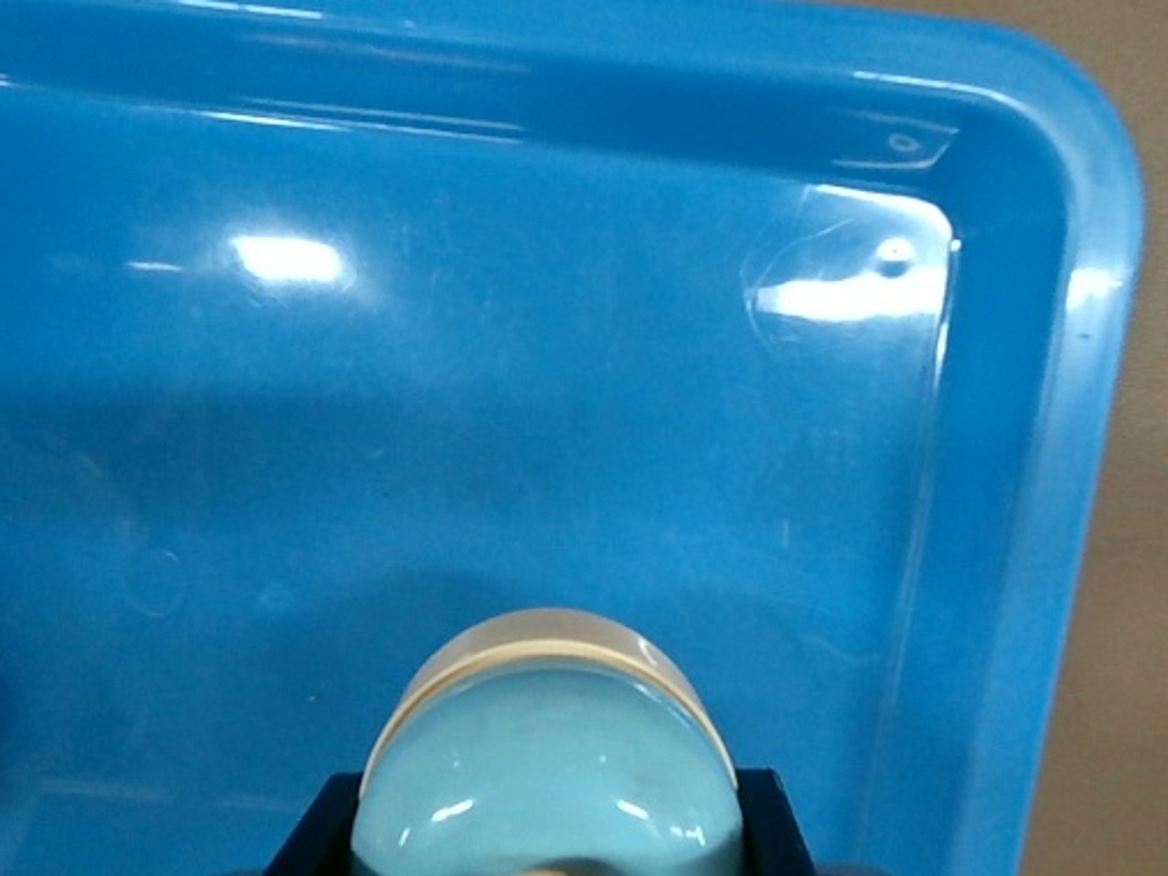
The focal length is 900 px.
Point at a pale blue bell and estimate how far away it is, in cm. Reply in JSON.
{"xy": [547, 814], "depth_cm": 11.5}
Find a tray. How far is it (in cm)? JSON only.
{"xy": [1019, 386], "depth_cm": 17.1}
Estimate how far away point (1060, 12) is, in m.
0.185
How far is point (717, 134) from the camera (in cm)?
18.0
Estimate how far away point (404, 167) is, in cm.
19.3
